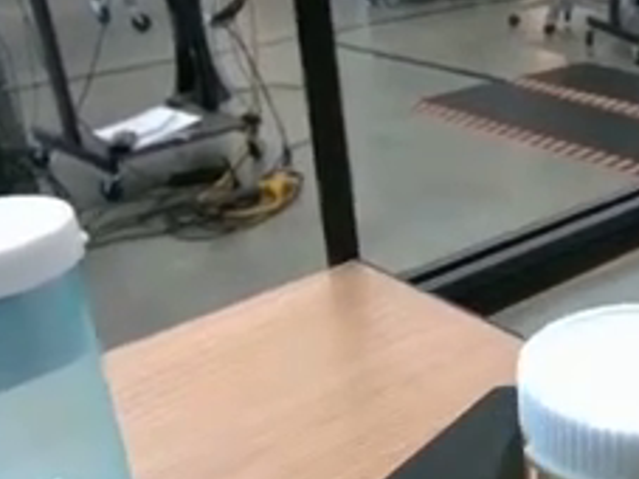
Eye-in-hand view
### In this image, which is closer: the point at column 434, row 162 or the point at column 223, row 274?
point at column 223, row 274

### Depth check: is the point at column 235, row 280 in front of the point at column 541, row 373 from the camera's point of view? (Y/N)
N.

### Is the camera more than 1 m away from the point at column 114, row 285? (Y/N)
Y.

